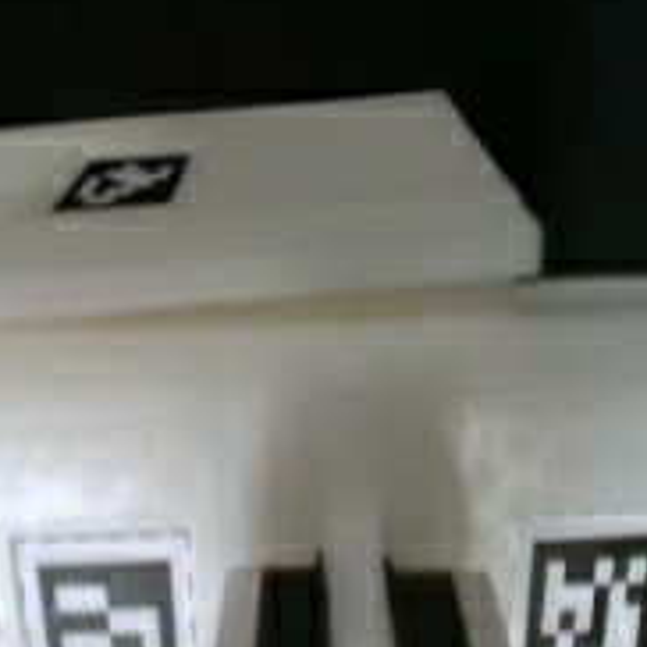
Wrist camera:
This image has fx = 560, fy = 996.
Q1. Checking: how far is the point at column 122, row 79 from my camera right now?
A1. 124 mm

Q2. How distant is the point at column 215, row 122 from the point at column 40, row 79?
A2. 40 mm

Q3. how far away is the point at column 474, row 5 from the camera in this shot
A3. 122 mm

